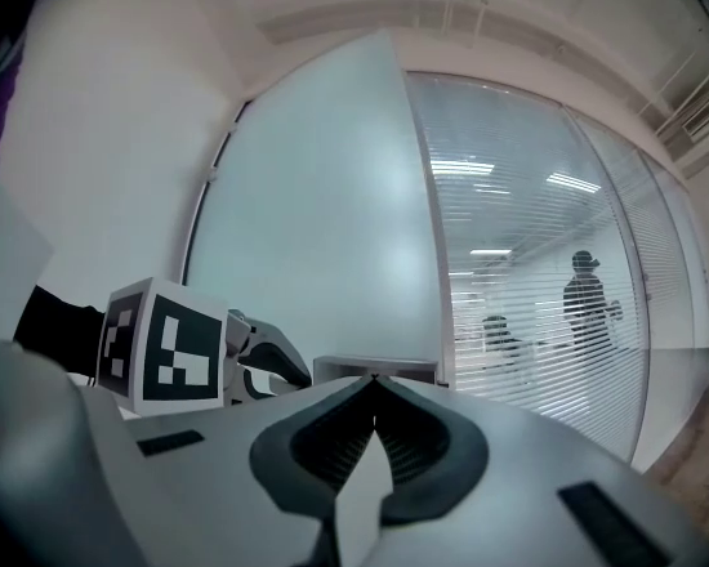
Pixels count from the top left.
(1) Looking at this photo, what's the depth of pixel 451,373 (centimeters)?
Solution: I'd say 43.8 centimeters.
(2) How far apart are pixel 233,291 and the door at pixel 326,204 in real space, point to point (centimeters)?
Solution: My estimate is 42.7 centimeters.
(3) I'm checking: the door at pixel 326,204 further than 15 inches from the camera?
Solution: Yes.
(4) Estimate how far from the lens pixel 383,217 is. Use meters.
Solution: I'd say 0.581 meters.
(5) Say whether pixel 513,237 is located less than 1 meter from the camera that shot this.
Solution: Yes.
